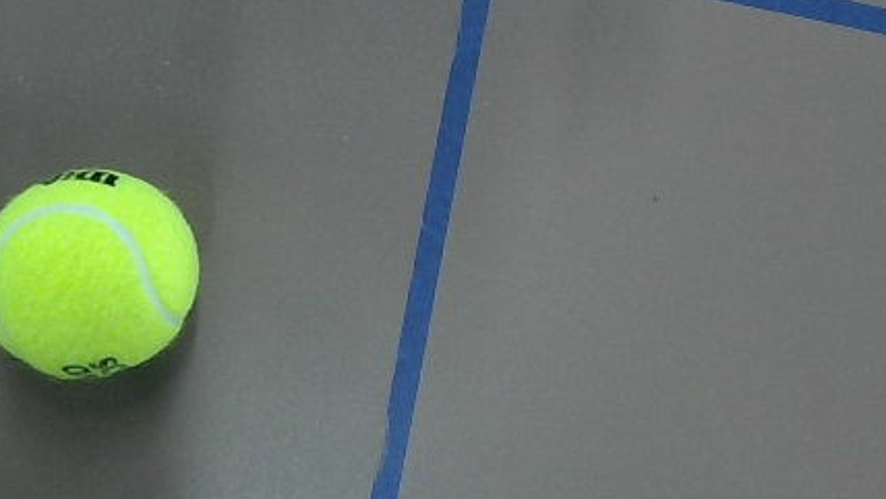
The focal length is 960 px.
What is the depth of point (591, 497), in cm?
37.0
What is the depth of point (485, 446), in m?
0.366
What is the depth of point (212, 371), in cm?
35.6
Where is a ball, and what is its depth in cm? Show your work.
Position in the image: (85, 270)
Endpoints: (50, 178), (124, 369)
Size in pixels = sqrt((124 - 50)^2 + (369 - 178)^2) = 205 px
True size: about 6.4 cm
Depth = focal length * true size / size in pixels = 960 * 6.4 / 205 = 30.0 cm
